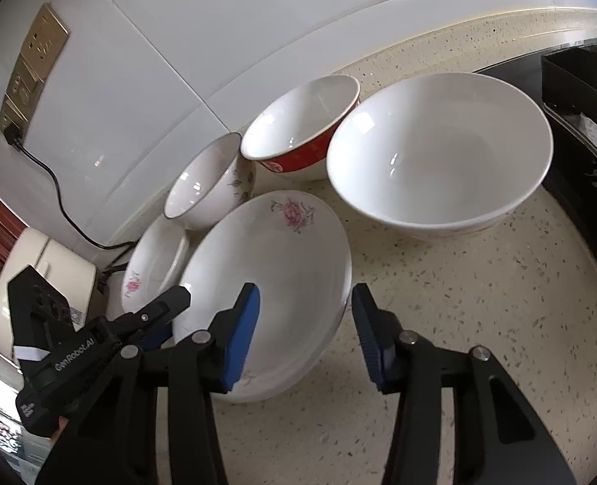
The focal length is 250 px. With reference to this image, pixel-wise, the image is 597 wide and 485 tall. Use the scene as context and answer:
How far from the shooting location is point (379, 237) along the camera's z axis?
0.442 feet

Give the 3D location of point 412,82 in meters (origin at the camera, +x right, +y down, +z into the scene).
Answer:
(0.065, -0.091, 0.113)

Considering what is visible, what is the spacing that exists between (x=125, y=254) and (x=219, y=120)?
0.279 meters

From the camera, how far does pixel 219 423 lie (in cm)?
12.0

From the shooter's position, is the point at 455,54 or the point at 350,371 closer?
the point at 350,371

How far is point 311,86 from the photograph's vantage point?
184mm

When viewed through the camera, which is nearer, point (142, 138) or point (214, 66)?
point (214, 66)

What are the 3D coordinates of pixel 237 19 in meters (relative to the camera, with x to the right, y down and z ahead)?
(-0.056, -0.194, 0.154)

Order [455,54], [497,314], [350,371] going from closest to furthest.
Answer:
[497,314] → [350,371] → [455,54]

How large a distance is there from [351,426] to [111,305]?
15.43 inches

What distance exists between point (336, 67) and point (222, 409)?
0.958 ft

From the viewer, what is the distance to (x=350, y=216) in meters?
0.153

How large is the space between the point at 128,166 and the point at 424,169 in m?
0.321

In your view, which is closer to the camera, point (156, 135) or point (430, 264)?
point (430, 264)

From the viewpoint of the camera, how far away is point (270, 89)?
0.215 m

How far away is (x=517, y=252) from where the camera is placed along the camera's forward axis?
0.273 feet

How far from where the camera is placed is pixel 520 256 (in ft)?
0.268

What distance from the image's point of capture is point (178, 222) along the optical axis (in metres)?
0.188

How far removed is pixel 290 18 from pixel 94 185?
0.328 meters

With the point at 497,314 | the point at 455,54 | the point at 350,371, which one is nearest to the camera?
the point at 497,314

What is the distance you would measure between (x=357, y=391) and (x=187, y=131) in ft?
0.904

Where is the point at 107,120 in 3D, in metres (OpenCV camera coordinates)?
(-0.223, -0.136, 0.207)

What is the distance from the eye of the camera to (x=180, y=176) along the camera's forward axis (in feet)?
0.716
